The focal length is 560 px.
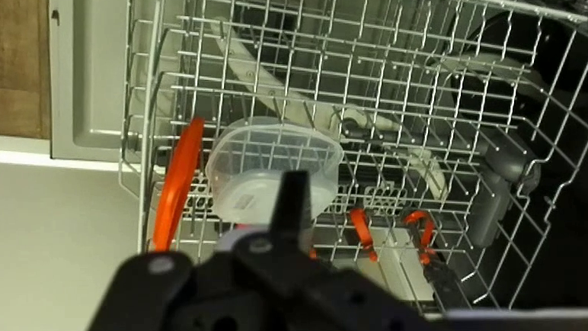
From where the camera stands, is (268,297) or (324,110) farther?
(324,110)

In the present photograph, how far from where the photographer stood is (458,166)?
0.90m

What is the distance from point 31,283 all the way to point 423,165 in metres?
0.67

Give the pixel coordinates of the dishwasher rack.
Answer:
(373, 49)

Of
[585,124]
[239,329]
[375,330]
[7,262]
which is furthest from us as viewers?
[7,262]

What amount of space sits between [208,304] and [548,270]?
796 mm

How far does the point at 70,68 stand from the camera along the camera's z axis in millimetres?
1184

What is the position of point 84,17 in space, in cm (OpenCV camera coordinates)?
(-40.7, -29.3, 114.4)

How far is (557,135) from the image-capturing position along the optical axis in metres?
0.75

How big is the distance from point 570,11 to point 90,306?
0.85 m

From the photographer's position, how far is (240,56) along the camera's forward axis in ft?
2.59

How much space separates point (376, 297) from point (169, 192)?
614mm

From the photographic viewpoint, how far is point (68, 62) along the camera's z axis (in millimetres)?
1179

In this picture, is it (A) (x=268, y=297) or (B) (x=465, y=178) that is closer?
(A) (x=268, y=297)

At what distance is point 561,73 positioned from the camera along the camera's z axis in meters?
0.75

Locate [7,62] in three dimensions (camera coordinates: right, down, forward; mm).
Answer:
(-611, -223, 1280)

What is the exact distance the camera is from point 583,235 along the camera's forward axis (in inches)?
28.62

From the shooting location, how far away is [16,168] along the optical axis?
1.27 metres
